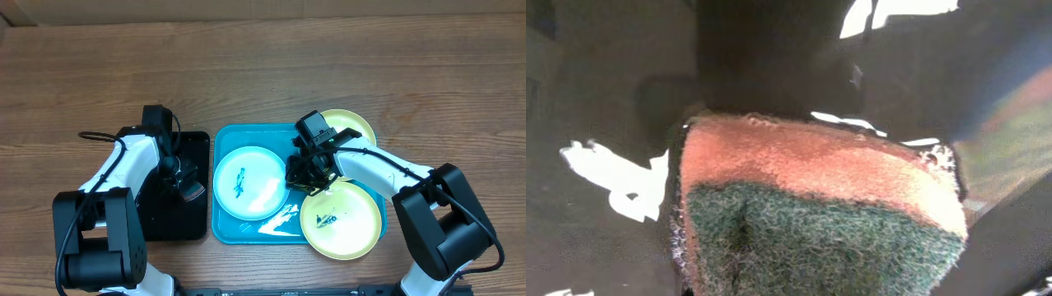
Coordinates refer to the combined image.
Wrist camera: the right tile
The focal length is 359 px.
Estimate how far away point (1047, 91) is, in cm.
7.1
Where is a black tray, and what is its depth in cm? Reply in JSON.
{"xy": [528, 202], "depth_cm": 7.9}
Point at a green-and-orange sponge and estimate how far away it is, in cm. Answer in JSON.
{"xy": [815, 234], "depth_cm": 6.1}
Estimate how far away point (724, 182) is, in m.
0.061
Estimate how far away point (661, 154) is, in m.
0.075
